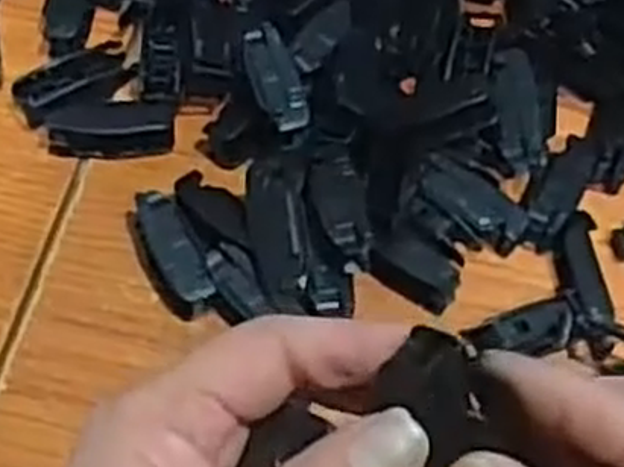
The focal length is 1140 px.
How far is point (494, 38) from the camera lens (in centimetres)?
44.3

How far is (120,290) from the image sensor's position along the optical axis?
1.366 feet

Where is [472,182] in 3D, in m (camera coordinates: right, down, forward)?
(0.061, -0.019, 0.436)

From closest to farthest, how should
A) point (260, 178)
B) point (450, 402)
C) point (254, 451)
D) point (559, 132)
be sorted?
1. point (450, 402)
2. point (254, 451)
3. point (260, 178)
4. point (559, 132)

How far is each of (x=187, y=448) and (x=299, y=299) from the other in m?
0.139

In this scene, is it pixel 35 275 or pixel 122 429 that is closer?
pixel 122 429

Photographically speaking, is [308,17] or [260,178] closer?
[260,178]

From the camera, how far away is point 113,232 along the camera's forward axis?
42.7 cm

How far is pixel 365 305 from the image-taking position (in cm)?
41.8

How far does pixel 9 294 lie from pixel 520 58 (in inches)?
8.33

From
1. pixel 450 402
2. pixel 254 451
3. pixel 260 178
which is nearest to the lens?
pixel 450 402

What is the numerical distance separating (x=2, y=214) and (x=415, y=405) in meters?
0.216

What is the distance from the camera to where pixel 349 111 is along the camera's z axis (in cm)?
41.2

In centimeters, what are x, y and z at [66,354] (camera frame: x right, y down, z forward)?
(-8.7, 4.3, 40.3)

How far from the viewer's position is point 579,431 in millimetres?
263

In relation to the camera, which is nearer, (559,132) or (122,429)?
(122,429)

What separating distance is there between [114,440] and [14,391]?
0.137m

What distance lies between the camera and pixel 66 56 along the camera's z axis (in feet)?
1.484

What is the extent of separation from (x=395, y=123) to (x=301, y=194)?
0.043 meters

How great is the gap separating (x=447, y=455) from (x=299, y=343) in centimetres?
4.5

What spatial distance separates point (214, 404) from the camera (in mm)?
277

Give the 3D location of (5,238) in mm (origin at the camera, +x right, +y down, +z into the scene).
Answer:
(-115, 2, 424)

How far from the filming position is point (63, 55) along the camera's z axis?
45.8cm
